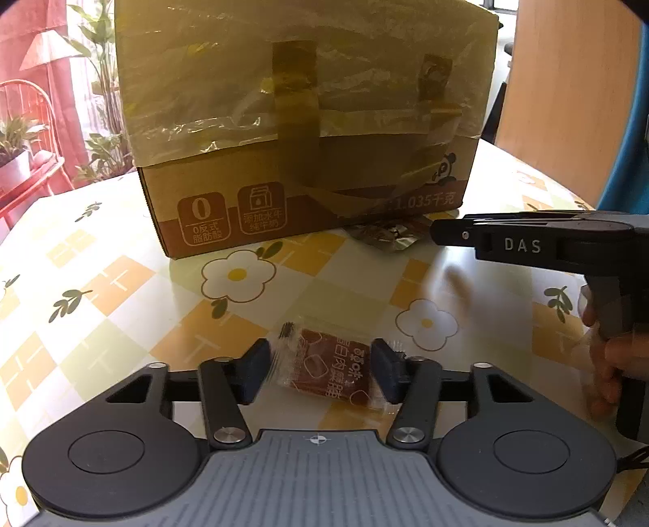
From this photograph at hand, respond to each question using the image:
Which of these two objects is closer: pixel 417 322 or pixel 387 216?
pixel 417 322

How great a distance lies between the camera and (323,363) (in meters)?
0.155

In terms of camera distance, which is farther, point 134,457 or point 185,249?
point 185,249

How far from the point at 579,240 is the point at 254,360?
0.146 m

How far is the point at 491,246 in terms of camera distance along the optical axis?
14.1cm

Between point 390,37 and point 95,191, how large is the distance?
0.422 m

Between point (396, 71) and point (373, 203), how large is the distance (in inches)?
4.48

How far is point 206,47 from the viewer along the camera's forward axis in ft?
0.427

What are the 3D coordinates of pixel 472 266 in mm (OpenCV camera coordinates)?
(126, -9, 231)

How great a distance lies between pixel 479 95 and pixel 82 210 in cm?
47.0

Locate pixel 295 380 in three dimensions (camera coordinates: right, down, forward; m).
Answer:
(-0.014, 0.054, 0.152)

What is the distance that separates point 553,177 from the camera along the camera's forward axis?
17.47 inches

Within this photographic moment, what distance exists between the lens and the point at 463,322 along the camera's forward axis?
18.9cm

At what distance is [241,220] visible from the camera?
8.75 inches

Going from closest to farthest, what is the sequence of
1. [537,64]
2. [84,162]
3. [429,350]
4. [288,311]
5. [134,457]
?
1. [134,457]
2. [429,350]
3. [288,311]
4. [537,64]
5. [84,162]

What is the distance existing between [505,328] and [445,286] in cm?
5.6

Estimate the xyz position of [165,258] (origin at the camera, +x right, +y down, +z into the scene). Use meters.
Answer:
(-0.131, -0.015, 0.230)

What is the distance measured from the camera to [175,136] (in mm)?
162

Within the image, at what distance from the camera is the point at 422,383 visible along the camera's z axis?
0.085 metres

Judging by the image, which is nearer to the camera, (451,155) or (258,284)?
(258,284)

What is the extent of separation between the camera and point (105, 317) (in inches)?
7.09

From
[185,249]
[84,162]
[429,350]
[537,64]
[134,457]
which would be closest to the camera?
[134,457]

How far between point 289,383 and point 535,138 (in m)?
0.643
